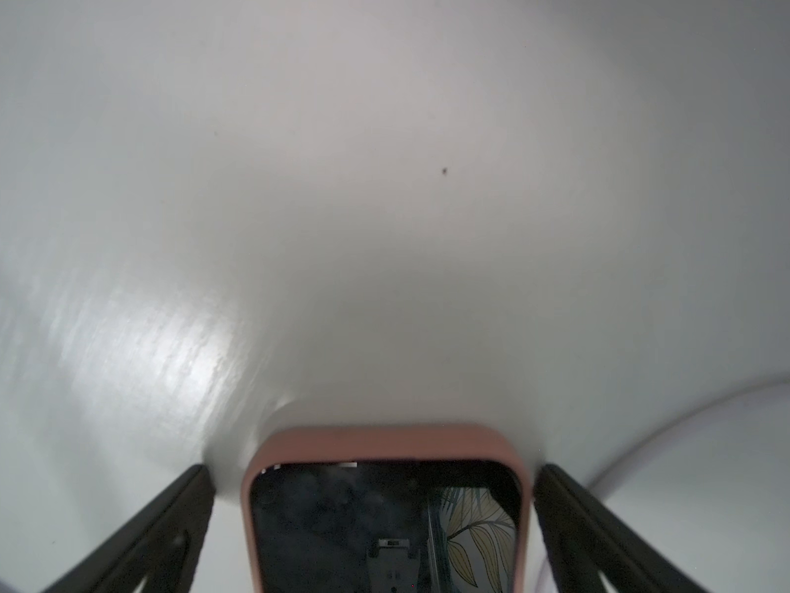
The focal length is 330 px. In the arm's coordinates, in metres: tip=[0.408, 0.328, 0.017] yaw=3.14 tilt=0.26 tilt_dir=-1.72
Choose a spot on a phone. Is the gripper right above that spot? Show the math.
Phone: pixel (375, 509)
Going straight down, the gripper lands at: (374, 481)
Gap right in the picture ≈ 0.000 m
Gap up in the picture ≈ 0.000 m
Picture right, in the arm's axes = (cos(yaw), sin(yaw)) = (cos(3.14), sin(3.14)) = (-1.000, 0.002)
Picture up, in the arm's axes = (-sin(yaw), cos(yaw)) = (-0.002, -1.000)
Move = gap right × picture right + gap up × picture up = 0.000 × (-1.000, 0.002) + 0.000 × (-0.002, -1.000) = (0.000, 0.000) m
Goal = tip + move = (0.408, 0.328) + (0.000, 0.000) = (0.408, 0.328) m
Length of the move = √(0.000² + 0.000²) = 0.000 m
Lined up (within 0.02 m)? 0.000 < 0.02, so yes
